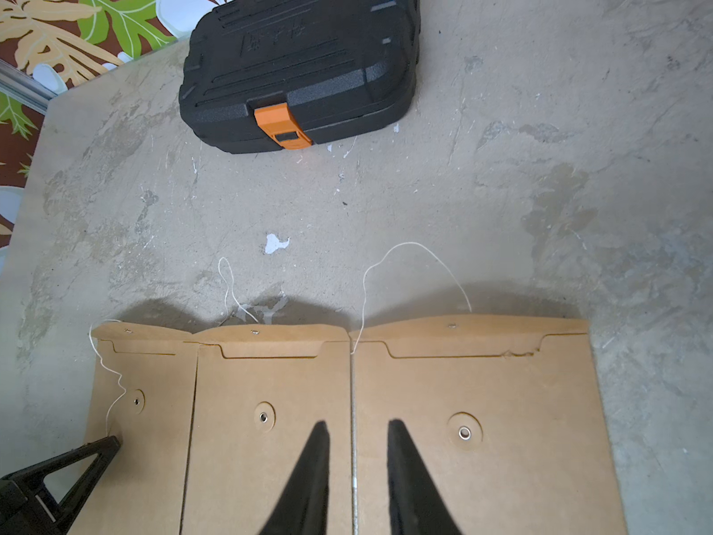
<question>What translation of the gripper, in its own frame, lands the fingertips on the black case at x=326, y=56?
1. 2.8 centimeters right, 12.3 centimeters down, 24.1 centimeters forward
2. 2.8 centimeters right, 12.3 centimeters up, 24.1 centimeters forward
3. 2.8 centimeters left, 12.3 centimeters down, 24.1 centimeters forward
4. 2.8 centimeters left, 12.3 centimeters up, 24.1 centimeters forward</question>
<answer>4</answer>
<question>What translation of the gripper, in its own frame, lands the fingertips on the orange latch?
1. 7.8 centimeters left, 7.7 centimeters down, 24.9 centimeters forward
2. 7.8 centimeters left, 7.7 centimeters up, 24.9 centimeters forward
3. 7.8 centimeters right, 7.7 centimeters down, 24.9 centimeters forward
4. 7.8 centimeters right, 7.7 centimeters up, 24.9 centimeters forward</question>
<answer>2</answer>
